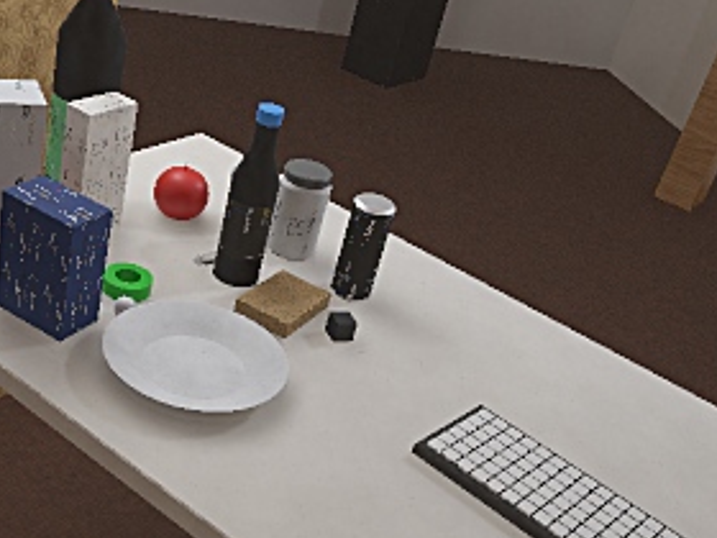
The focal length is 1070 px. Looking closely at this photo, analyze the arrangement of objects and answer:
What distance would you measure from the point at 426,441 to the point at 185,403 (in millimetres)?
261

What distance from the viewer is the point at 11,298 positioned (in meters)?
1.173

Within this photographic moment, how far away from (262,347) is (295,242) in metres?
0.245

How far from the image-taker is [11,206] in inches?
44.25

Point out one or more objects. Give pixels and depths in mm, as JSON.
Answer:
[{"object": "jar", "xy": [300, 208], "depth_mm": 1409}, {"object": "keyboard", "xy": [572, 516], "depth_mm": 1099}, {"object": "box", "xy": [98, 149], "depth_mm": 1315}]

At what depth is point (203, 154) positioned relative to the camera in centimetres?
167.9

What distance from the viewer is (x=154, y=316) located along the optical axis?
122.3cm

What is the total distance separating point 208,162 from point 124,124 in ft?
1.081

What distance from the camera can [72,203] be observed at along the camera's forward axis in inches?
44.71

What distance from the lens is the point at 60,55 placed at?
132.7cm

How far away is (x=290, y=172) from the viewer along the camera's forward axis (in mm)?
1400

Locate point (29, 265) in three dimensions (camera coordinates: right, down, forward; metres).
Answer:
(-0.359, -0.006, 1.141)

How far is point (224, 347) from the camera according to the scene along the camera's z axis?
122.6cm

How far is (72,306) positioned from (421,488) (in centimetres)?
42.3

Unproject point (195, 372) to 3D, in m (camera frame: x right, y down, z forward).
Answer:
(-0.179, 0.114, 1.168)
